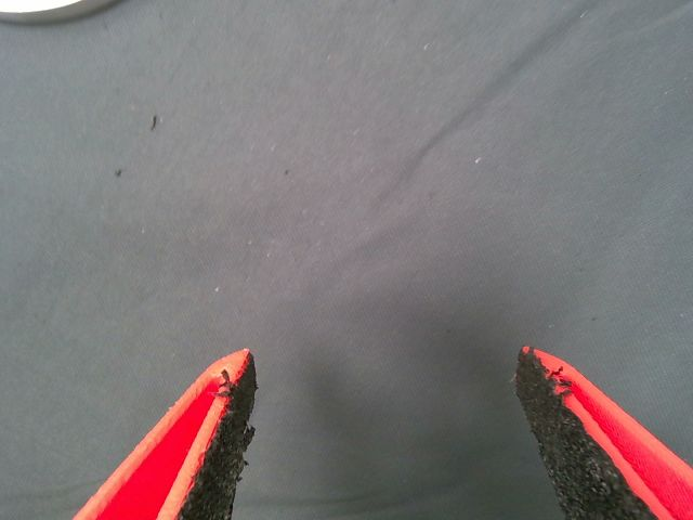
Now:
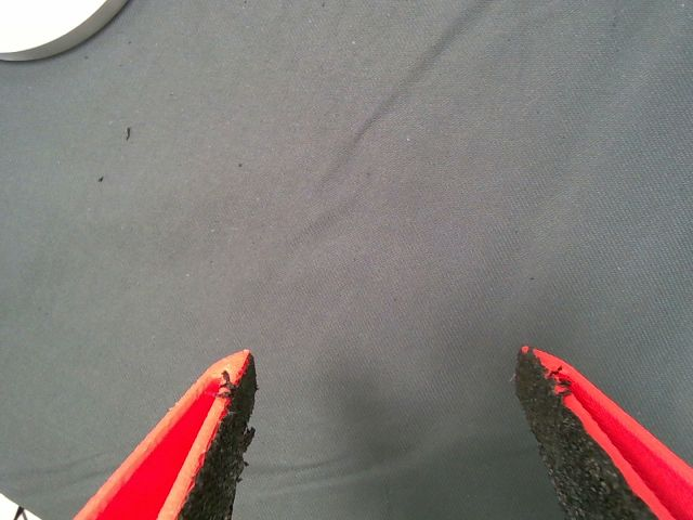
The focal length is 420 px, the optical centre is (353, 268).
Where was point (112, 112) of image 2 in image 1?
[135, 95]
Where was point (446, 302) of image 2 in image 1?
[503, 339]
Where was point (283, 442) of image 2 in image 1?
[315, 475]
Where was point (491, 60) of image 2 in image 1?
[572, 84]
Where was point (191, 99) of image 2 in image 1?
[232, 90]
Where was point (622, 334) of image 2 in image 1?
[678, 382]
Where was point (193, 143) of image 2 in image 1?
[232, 141]
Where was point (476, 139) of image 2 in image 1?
[550, 168]
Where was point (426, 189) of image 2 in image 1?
[491, 217]
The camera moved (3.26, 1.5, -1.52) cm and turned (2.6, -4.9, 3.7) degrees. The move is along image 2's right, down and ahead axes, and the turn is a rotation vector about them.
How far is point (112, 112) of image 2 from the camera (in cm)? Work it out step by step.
Match in image 1: (135, 95)
Lens distortion: small
Without the rotation = (135, 95) rotated by (-2.6, 4.9, -3.7) degrees = (172, 136)
Parallax in x = 172 - 112 = 60 px
Pixels from centre = 172 - 353 = -181 px
Depth = (focal length · move right - pixels from centre · move ahead) / parallax = (420 · 3.26 - (-181) · (-1.52)) / 60 = (1369.2 - 275.12) / 60 = 1094.08 / 60 = 18.2 cm
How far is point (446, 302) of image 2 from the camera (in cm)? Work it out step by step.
Match in image 1: (503, 339)
Lens distortion: small
Without the rotation = (503, 339) rotated by (-2.6, 4.9, -3.7) degrees = (552, 350)
Parallax in x = 552 - 446 = 106 px
Pixels from centre = 552 - 353 = 199 px
Depth = (focal length · move right - pixels from centre · move ahead) / parallax = (420 · 3.26 - 199 · (-1.52)) / 106 = (1369.2 - (-302.48)) / 106 = 1671.68 / 106 = 15.8 cm
